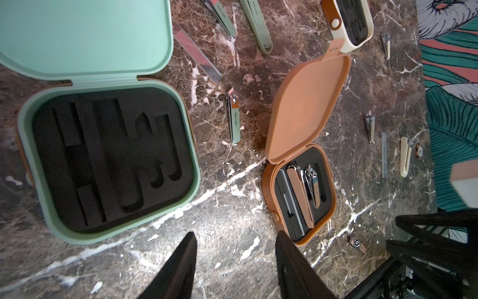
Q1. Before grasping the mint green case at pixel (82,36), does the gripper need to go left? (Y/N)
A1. Y

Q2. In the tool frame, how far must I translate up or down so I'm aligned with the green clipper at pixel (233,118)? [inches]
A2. 1.1 up

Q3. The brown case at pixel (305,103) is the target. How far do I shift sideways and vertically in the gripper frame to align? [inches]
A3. 2.9 right; 1.8 up

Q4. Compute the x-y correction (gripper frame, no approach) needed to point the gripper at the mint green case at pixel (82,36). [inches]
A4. 4.1 left; 3.9 up

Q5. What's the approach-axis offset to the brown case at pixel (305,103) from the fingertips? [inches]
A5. 4.5

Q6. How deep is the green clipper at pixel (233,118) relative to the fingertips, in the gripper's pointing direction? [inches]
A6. 4.7

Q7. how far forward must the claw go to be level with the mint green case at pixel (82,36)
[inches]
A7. 2.7

